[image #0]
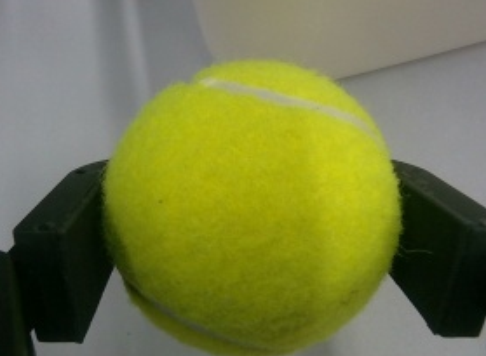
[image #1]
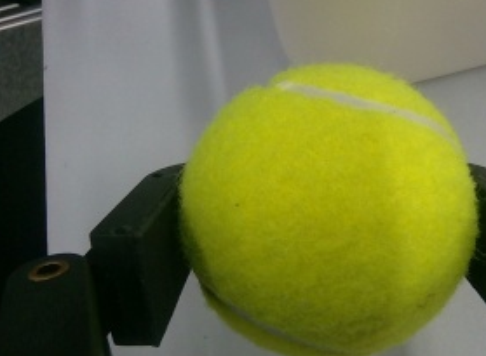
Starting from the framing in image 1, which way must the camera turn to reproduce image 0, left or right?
right

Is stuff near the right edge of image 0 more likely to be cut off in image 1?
yes

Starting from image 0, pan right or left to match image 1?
left

